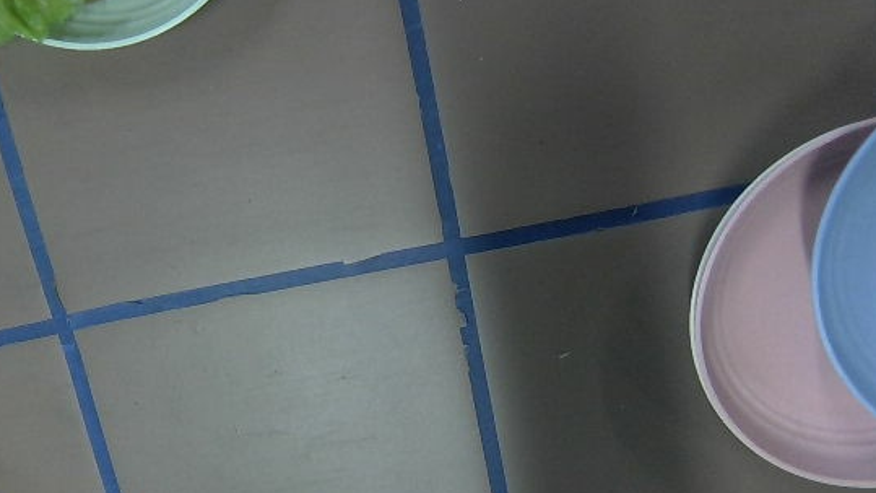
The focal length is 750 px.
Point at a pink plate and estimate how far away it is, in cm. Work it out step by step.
Pixel: (774, 386)
Edge pixels: (781, 159), (799, 474)
Span in the image = √((799 - 781)² + (474 - 159)²) = 316 px
Actual span ≈ 17.4 cm
Distance = focal length × actual span / span in the image = 750 × 17.4 / 316 = 41.3 cm
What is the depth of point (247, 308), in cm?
44.9
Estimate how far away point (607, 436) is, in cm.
44.8
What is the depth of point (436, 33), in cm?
40.5
